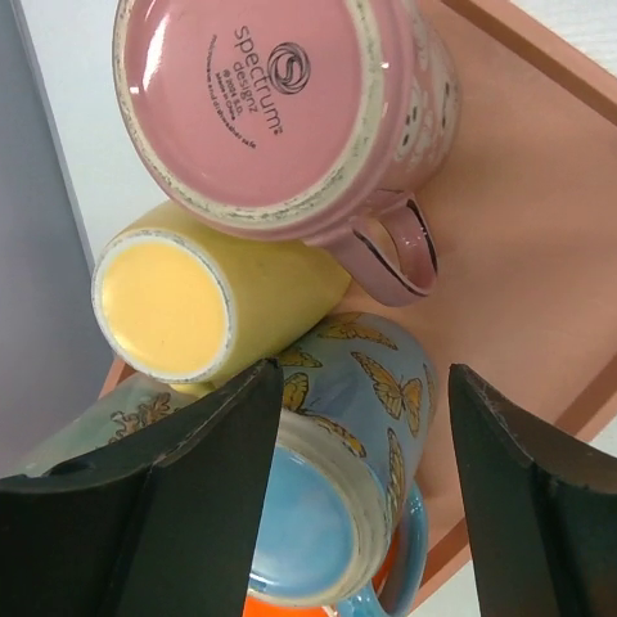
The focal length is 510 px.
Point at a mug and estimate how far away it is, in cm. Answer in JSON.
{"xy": [194, 301], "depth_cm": 17.1}
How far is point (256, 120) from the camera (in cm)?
13.3
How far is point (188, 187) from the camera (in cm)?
14.2
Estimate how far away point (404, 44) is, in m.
0.119
